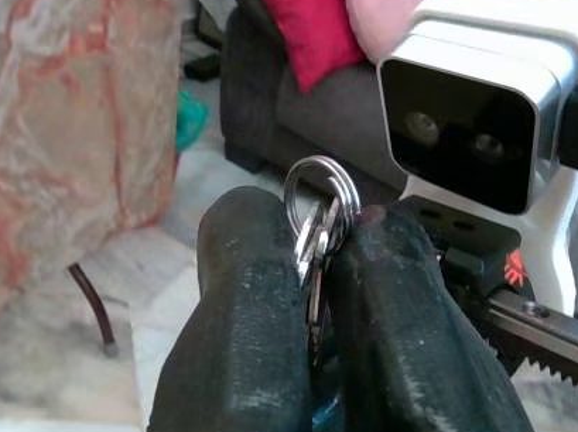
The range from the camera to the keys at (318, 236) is 9.2 centimetres.
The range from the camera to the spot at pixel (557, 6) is 12.2 centimetres.
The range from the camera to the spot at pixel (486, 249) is 14.7 centimetres.
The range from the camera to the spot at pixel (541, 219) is 15.6 centimetres.
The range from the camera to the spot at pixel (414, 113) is 14.0 centimetres.
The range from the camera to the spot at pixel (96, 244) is 99.0 centimetres.
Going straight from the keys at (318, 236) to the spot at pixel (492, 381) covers 3.6 centimetres.
